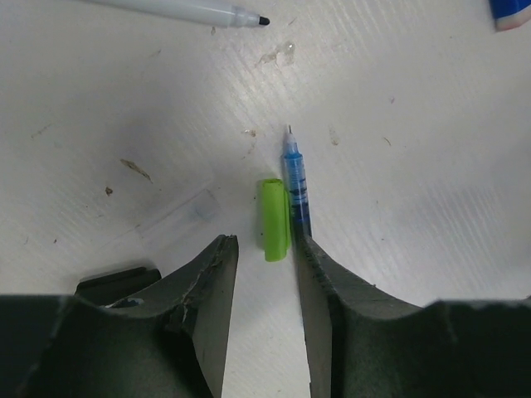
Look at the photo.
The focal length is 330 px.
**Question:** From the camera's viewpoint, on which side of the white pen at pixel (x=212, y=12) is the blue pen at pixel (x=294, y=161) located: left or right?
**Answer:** Right

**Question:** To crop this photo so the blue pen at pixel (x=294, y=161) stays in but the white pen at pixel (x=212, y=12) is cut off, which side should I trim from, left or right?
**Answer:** Left

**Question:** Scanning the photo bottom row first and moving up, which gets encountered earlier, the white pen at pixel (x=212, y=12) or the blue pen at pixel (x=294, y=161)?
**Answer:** The blue pen

